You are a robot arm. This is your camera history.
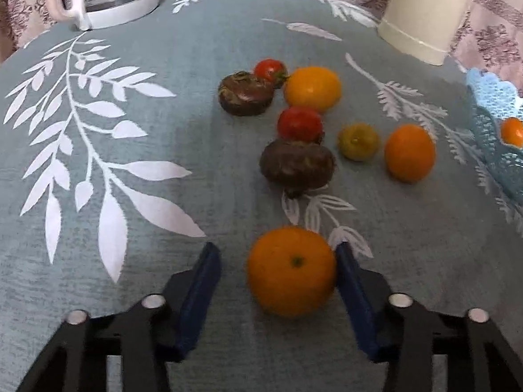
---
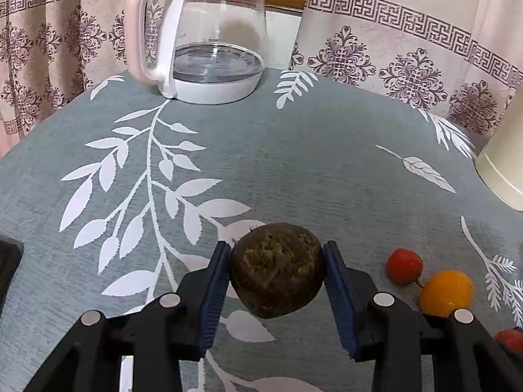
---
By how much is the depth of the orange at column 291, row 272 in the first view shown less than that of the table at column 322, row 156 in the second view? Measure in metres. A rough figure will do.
0.18 m
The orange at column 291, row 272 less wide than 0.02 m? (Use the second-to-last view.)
No
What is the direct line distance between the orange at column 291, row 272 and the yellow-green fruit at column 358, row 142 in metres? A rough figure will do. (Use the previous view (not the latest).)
0.10 m
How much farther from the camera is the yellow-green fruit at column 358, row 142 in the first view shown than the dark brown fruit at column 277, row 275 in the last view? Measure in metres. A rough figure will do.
0.07 m
